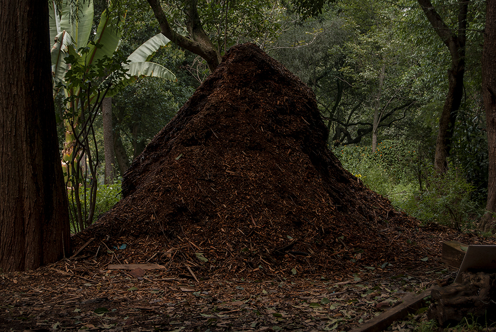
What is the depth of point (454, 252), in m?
3.338
